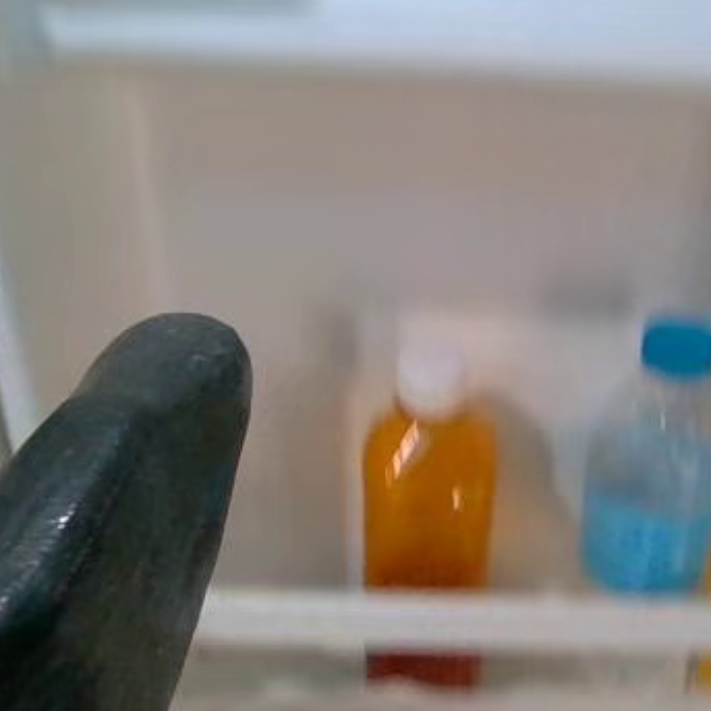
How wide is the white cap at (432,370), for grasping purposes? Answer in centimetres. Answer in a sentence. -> The physical width of the white cap at (432,370) comes out to 2.7 centimetres.
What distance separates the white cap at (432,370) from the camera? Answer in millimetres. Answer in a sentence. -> The z-distance from the camera to the white cap at (432,370) is 330 millimetres.
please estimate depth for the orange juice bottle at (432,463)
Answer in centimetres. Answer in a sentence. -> The distance between the lens and the orange juice bottle at (432,463) is 33.7 centimetres.
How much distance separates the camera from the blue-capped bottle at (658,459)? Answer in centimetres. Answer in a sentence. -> The blue-capped bottle at (658,459) is at a depth of 33.0 centimetres.
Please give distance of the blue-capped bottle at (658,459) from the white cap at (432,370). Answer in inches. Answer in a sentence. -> The direct distance between the blue-capped bottle at (658,459) and the white cap at (432,370) works out to 3.8 inches.
